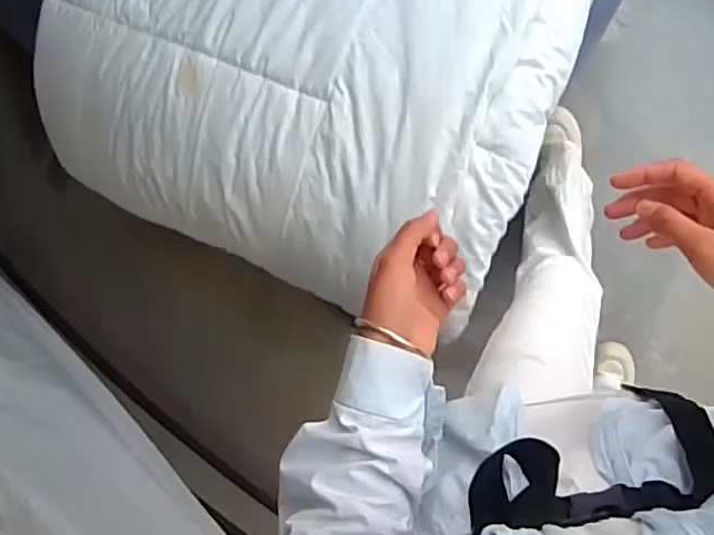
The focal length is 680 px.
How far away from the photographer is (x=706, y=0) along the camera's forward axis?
1.12 m

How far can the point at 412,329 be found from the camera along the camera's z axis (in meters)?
0.48

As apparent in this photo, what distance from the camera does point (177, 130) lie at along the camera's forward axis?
81.4 cm

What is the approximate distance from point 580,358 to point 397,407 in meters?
0.39

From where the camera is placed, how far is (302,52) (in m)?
0.75

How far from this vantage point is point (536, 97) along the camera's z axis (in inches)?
28.53

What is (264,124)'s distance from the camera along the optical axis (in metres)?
0.78

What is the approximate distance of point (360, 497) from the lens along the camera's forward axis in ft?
1.45

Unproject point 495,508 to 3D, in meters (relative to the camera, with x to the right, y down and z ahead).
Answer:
(0.098, 0.183, 0.482)

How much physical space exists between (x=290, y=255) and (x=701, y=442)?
53.2 cm

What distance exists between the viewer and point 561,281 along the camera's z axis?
0.86 metres

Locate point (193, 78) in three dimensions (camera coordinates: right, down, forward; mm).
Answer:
(-203, -223, 788)

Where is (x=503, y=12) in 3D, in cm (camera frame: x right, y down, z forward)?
(15.9, -28.3, 70.3)

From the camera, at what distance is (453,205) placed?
0.75m

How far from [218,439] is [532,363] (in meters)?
1.08

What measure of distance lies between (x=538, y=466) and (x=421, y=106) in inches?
16.37
